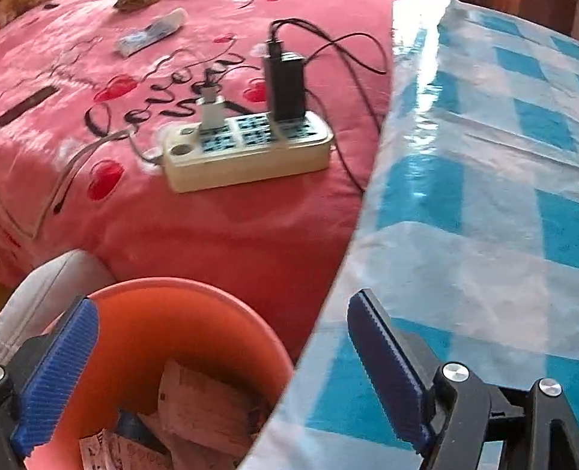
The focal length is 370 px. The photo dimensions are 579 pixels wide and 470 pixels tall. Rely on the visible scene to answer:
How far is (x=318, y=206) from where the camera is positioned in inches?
12.89

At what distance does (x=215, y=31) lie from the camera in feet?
2.058

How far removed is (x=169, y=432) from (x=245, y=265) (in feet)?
0.576

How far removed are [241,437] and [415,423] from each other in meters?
0.301

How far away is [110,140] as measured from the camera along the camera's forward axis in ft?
1.389

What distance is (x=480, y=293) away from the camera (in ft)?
0.535

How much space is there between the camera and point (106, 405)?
0.947ft

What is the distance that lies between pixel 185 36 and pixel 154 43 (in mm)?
67

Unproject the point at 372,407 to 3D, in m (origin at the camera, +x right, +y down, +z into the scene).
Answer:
(0.036, 0.070, 0.136)

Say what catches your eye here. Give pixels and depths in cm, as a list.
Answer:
- power strip (246, 150): 33.5 cm
- orange-pink waste bin (132, 330): 28.0 cm
- pink bed (84, 119): 47.2 cm

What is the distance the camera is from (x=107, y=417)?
0.961 ft

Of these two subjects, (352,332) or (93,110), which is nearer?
(352,332)

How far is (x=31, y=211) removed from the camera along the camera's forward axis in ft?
1.343

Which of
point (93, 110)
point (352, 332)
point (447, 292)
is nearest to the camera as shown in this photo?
point (352, 332)

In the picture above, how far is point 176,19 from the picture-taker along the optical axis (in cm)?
65.1

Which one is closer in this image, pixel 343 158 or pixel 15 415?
pixel 15 415

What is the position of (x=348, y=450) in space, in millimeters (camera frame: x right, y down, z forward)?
(26, 84, 126)

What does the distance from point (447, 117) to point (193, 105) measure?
0.344 metres
